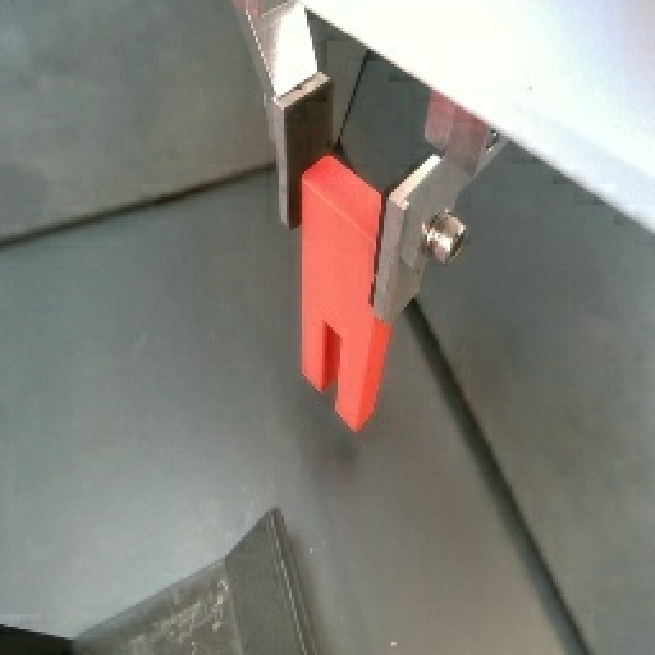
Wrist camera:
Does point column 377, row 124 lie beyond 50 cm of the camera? Nope.
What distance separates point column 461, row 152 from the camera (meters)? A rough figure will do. About 0.10 m.
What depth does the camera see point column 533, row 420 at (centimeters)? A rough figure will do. About 21 cm.
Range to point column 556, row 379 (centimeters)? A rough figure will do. About 21 cm.
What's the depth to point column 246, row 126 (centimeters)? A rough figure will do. About 31 cm.
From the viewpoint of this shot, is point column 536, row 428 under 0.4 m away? Yep.
